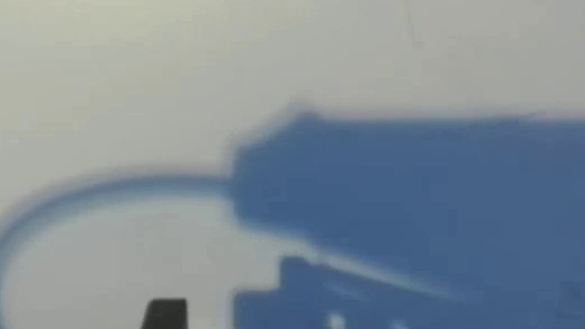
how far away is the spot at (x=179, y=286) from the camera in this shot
Its depth is about 28 centimeters.
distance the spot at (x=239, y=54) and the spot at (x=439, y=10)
It comes to 6 centimeters.
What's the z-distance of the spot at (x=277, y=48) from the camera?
Roughly 26 centimeters.
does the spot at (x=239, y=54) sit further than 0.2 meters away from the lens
Yes
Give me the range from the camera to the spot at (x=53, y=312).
The spot at (x=53, y=312) sits about 28 centimeters away.
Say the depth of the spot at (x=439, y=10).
Looks like 26 centimeters.
